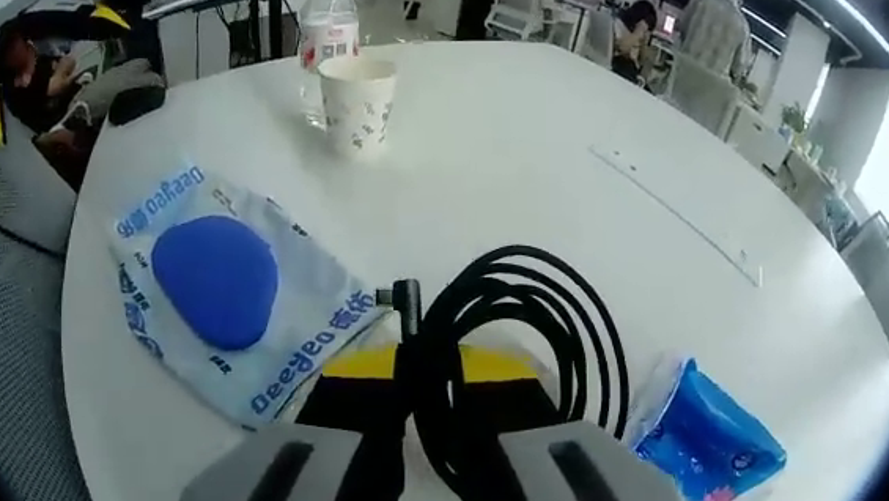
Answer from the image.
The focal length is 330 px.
For a 3 centimetres opening, is the cup @ column 357, row 84 narrow enough? True or false? Answer: false
depth of the bottle @ column 331, row 27
Report lengths in centimetres. No need to be exact. Write numbers in words. Answer: twenty-seven centimetres
